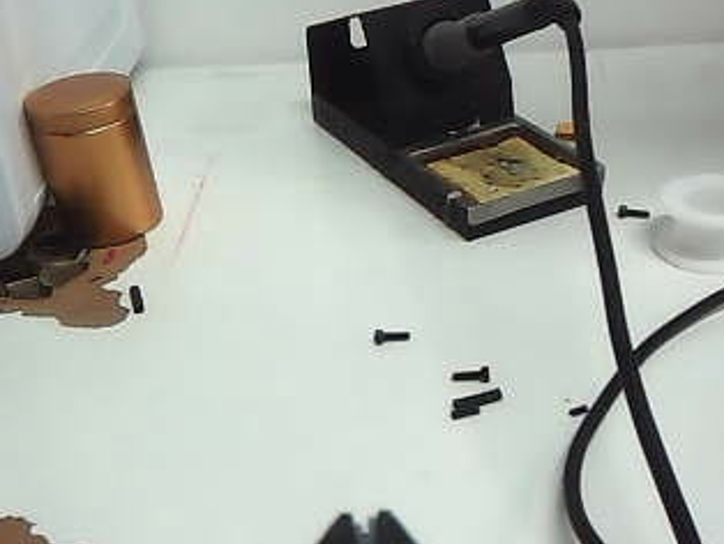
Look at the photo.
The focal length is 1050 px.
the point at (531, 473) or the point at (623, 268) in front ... The point at (531, 473).
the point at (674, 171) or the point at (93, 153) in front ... The point at (93, 153).
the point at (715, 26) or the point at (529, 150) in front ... The point at (529, 150).
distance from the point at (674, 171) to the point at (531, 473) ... 244 mm.
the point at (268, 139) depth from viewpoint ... 579 mm.
